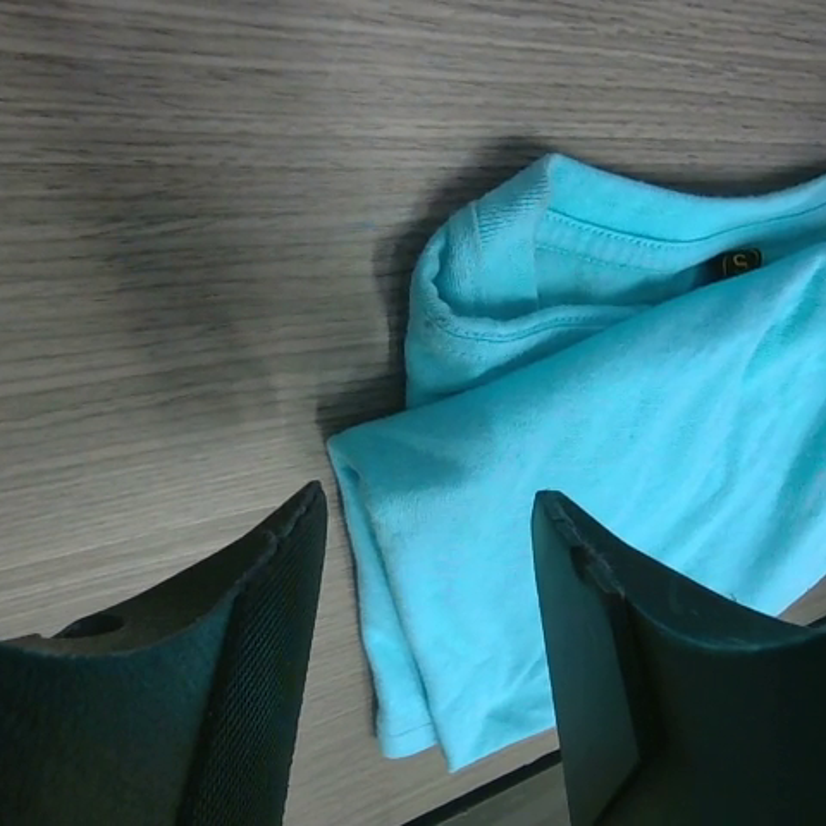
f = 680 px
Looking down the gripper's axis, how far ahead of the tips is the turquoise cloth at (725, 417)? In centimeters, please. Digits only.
5.9

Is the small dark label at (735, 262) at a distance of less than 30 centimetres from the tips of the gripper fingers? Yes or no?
yes

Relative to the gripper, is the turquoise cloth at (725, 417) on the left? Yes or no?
no

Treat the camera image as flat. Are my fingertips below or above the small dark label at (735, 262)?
below

